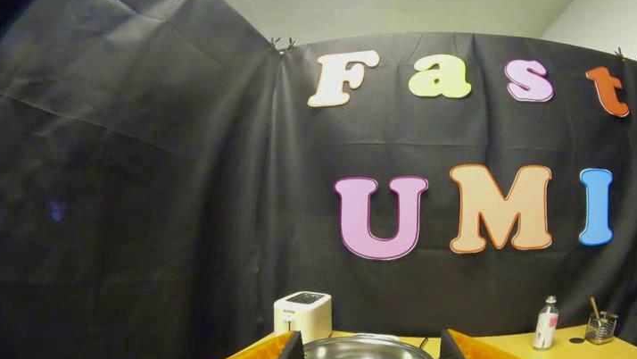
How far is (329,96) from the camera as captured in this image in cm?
112.9

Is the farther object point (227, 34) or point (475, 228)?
point (227, 34)

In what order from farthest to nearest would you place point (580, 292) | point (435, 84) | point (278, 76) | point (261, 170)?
1. point (278, 76)
2. point (261, 170)
3. point (435, 84)
4. point (580, 292)

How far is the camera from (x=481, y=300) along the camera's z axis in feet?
2.311

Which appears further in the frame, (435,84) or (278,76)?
(278,76)

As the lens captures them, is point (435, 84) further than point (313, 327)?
Yes

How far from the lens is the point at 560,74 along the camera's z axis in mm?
733

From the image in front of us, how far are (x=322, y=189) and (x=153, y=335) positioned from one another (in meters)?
0.783

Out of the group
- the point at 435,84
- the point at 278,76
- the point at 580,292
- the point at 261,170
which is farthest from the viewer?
the point at 278,76

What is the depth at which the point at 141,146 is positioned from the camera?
0.669 m

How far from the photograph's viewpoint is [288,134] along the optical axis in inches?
45.02

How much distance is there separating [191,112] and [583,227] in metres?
1.354

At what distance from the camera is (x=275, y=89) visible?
126.0cm

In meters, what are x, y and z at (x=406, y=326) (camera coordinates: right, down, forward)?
(0.272, 0.546, 0.786)

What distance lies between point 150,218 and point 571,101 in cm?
143.0

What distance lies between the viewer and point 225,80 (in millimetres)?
1016

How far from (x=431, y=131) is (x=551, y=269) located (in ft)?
2.214

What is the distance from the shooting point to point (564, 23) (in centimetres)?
82.6

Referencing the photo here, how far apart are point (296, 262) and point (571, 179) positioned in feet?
3.353

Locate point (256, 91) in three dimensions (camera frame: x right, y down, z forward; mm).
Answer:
(-284, -440, 1190)

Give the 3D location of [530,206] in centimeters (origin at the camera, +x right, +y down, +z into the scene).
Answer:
(64.9, 8.2, 70.0)

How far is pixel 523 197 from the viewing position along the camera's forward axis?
716mm

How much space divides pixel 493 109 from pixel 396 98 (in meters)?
0.364
